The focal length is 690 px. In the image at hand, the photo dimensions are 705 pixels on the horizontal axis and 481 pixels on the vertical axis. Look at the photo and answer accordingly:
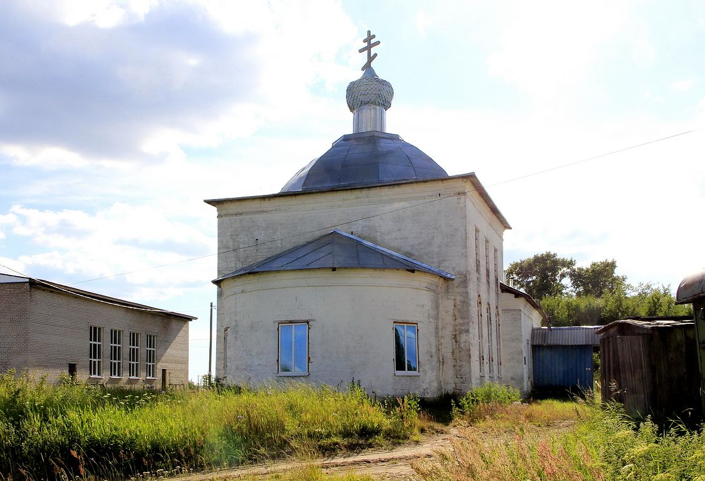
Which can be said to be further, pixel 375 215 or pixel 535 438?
pixel 375 215

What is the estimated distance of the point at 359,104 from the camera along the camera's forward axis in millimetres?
25781

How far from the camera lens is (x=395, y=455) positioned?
10.4 m

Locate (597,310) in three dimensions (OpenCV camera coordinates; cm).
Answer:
(1618, 461, 4584)

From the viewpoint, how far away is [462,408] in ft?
54.3

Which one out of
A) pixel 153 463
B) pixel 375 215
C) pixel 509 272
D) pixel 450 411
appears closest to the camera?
pixel 153 463

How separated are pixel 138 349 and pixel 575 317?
30590mm

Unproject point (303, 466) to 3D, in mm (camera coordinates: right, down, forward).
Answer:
(-619, 2870, 8797)

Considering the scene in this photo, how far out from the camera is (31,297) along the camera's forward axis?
67.8 feet

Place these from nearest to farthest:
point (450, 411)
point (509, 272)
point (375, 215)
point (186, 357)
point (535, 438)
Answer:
point (535, 438)
point (450, 411)
point (375, 215)
point (186, 357)
point (509, 272)

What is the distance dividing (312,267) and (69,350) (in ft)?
33.4

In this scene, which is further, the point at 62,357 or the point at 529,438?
the point at 62,357

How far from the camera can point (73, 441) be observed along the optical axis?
1084 centimetres

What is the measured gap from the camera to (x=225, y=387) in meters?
16.4

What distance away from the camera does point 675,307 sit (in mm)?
42031

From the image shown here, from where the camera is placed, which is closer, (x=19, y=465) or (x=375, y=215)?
(x=19, y=465)

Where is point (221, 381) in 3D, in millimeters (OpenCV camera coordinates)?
(-3504, 3781, 18578)

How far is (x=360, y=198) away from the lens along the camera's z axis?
20375 millimetres

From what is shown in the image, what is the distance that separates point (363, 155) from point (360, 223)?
9.49 feet

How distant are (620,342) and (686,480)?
6615 mm

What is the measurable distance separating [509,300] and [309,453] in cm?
1593

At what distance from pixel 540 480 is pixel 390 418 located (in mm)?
6300

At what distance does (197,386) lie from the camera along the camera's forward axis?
16.4 metres
